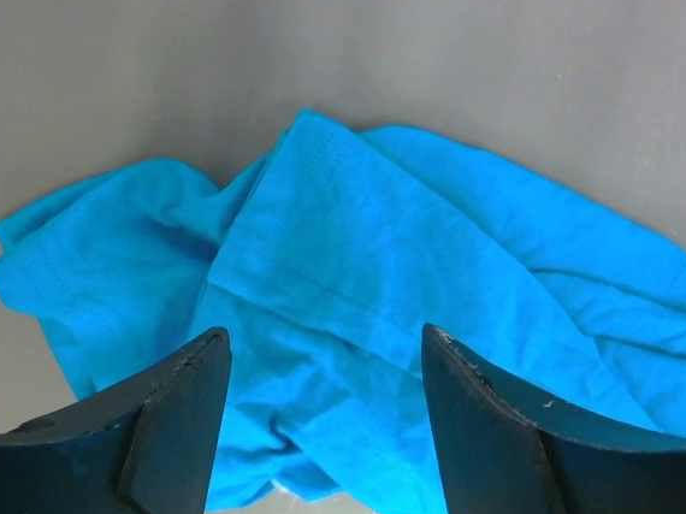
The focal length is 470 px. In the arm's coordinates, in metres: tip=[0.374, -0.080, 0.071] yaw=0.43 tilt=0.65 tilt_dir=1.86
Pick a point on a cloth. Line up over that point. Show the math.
Cloth: pixel (350, 240)
Going straight down, the gripper lands at: (317, 316)
Error right in the picture ≈ 0.013 m
Error up in the picture ≈ 0.027 m
Picture right, in the arm's axes = (cos(yaw), sin(yaw)) = (cos(0.43), sin(0.43)) = (0.909, 0.417)
Picture up, in the arm's axes = (-sin(yaw), cos(yaw)) = (-0.417, 0.909)
Move = error right × picture right + error up × picture up = 0.013 × (0.909, 0.417) + 0.027 × (-0.417, 0.909) = (0.001, 0.030) m
New position = tip + move = (0.374, -0.080) + (0.001, 0.030) = (0.375, -0.050) m
Distance to move = √(0.001² + 0.030²) = 0.030 m
Lined up already (within 0.02 m)? 0.030 ≥ 0.02, so no
